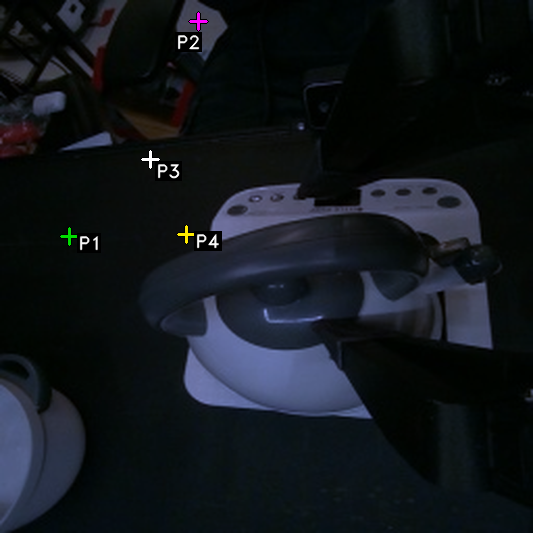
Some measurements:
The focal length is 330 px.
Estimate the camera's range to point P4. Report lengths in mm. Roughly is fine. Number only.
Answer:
310
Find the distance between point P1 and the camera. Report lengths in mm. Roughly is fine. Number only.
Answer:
333
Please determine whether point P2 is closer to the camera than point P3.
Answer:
No.
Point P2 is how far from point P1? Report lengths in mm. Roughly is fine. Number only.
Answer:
1330
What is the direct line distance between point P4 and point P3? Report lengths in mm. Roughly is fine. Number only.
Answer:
99
